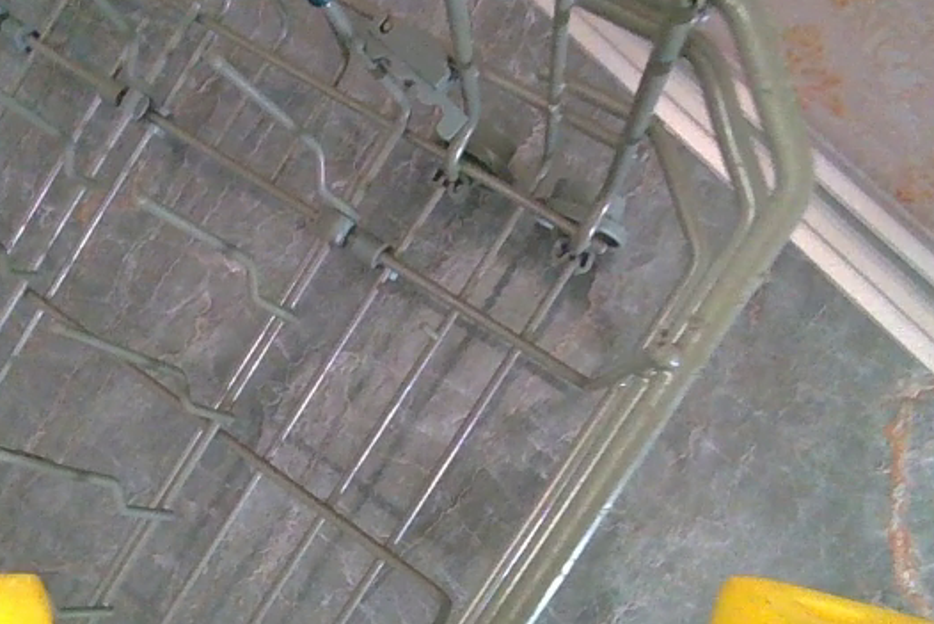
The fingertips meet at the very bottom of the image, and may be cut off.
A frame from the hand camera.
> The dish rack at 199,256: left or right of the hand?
left
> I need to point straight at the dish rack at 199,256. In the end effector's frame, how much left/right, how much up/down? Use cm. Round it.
left 8 cm, then down 3 cm
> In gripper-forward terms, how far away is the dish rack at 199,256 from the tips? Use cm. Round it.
23 cm
